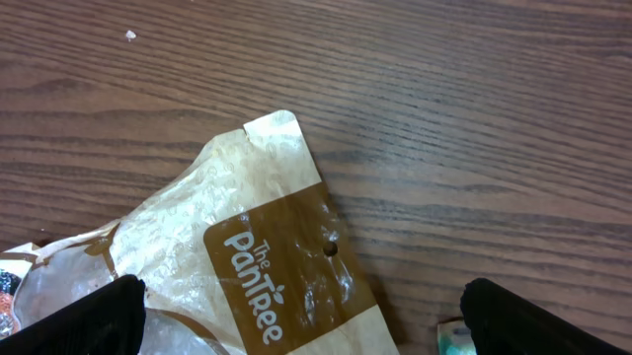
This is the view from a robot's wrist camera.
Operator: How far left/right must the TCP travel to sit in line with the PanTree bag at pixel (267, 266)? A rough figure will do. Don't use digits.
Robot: left by twenty-two millimetres
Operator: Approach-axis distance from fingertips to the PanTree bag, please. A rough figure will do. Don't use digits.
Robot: fifty millimetres
